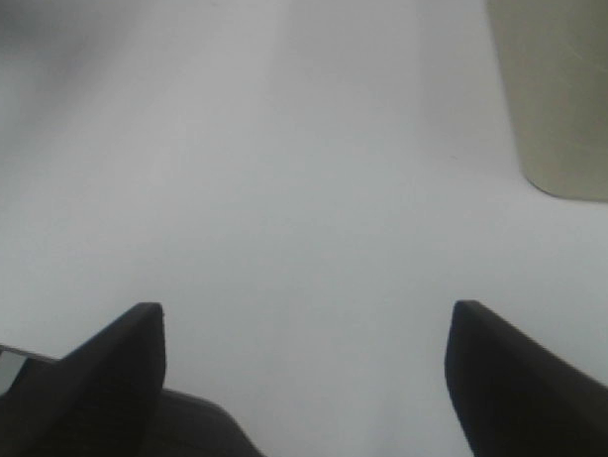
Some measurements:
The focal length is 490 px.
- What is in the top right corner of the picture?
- It is a plain beige object with a rounded corner, only partly in view.
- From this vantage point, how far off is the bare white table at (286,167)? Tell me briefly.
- Depth: 43.9 centimeters.
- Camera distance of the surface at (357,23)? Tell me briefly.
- Around 54.8 centimeters.
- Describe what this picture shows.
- A blurry close-up view looks down on a plain, pale surface, with two dark gripper fingers at the bottom and part of something beige at one edge.
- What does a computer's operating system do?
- It manages the computer's hardware and lets other programs run on it.
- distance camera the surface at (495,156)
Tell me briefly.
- About 43.4 centimeters.
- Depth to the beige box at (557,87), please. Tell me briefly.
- Looks like 34.3 centimeters.
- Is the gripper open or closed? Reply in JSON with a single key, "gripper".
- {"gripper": "open"}
